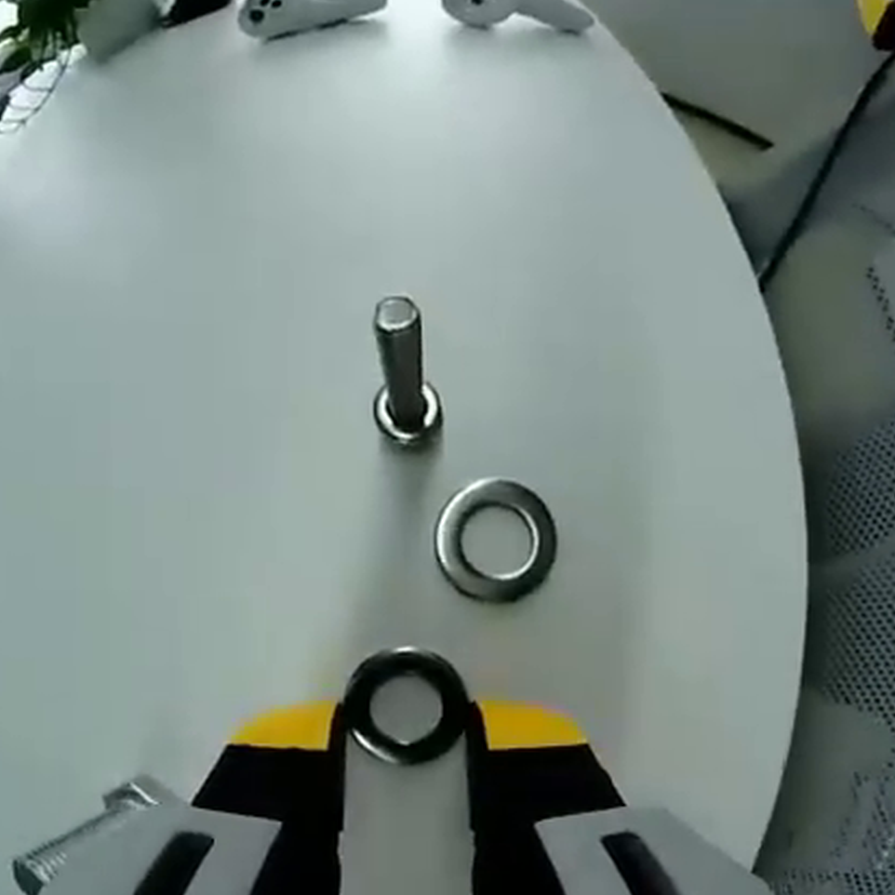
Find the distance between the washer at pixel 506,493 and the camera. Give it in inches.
Close to 5.4in.
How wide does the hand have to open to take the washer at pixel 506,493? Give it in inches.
About 1.5in.
